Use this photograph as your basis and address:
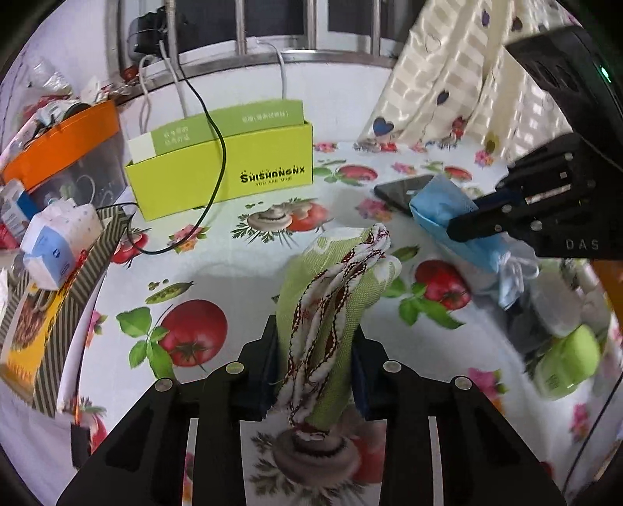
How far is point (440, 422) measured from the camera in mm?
59

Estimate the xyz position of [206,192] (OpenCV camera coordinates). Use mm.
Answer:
(-147, -98, 308)

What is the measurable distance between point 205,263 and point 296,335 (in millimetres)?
188

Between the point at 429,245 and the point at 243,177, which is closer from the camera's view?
the point at 429,245

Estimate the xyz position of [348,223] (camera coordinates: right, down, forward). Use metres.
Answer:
(0.047, -0.046, 0.286)

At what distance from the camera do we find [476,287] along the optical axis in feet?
0.64

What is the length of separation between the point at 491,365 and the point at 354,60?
1.835 feet

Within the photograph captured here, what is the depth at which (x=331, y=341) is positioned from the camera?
8.8cm

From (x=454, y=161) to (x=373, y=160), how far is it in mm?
225

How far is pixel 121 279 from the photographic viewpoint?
0.726 feet

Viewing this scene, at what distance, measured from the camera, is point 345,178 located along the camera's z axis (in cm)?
37.4

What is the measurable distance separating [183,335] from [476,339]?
0.853 feet

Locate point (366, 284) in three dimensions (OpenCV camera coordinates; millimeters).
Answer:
(26, 11, 110)

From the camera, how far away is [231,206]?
0.32 meters

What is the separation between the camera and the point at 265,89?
0.38 metres

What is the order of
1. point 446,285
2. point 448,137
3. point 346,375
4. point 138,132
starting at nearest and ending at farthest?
point 346,375 → point 446,285 → point 138,132 → point 448,137

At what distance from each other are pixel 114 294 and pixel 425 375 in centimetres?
32.1

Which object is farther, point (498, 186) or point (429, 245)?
point (429, 245)

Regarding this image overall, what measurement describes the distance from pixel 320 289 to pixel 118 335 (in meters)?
0.21

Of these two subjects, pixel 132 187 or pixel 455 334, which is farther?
pixel 132 187

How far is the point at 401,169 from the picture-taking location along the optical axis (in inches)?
16.37

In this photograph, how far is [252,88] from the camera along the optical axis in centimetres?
37.3

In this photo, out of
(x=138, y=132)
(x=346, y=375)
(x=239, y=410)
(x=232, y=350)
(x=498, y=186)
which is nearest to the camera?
(x=239, y=410)
